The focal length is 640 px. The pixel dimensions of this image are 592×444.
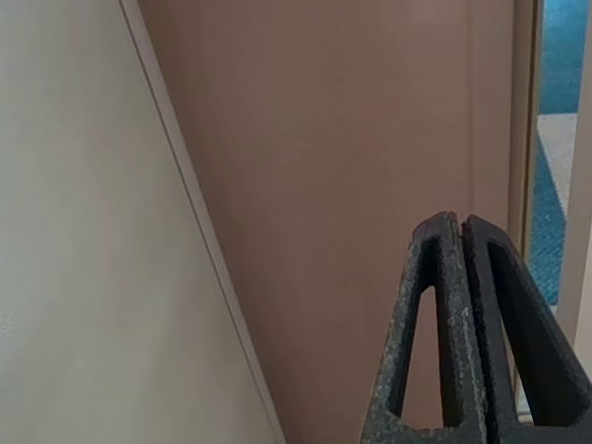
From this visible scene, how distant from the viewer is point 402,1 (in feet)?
1.79

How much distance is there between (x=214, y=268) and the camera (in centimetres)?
67.7

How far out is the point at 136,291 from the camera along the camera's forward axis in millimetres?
512

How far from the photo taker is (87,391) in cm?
42.9

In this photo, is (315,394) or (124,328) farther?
(315,394)

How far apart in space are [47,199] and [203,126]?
245mm

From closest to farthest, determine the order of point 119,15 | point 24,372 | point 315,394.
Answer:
1. point 24,372
2. point 119,15
3. point 315,394

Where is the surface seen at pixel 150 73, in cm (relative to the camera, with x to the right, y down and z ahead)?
(-12.2, -12.7, 58.9)

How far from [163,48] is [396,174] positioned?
24.3 cm

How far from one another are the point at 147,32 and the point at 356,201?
0.25 meters

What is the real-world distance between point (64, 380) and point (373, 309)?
0.43m

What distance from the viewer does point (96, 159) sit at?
1.567 feet

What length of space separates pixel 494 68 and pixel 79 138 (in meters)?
0.34

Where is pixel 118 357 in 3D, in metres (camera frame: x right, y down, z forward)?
(-0.122, 0.095, 0.472)

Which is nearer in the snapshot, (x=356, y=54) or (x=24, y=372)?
(x=24, y=372)

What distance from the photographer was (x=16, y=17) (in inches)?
16.22

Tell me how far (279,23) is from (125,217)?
0.21 m

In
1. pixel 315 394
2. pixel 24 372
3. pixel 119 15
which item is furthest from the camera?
pixel 315 394

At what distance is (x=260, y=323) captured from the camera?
2.624 feet

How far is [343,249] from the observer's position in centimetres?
72.1

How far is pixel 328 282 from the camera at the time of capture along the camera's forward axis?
75.3cm

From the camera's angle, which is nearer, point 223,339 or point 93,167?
point 93,167

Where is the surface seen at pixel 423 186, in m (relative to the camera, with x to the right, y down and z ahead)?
(0.128, -0.037, 0.654)
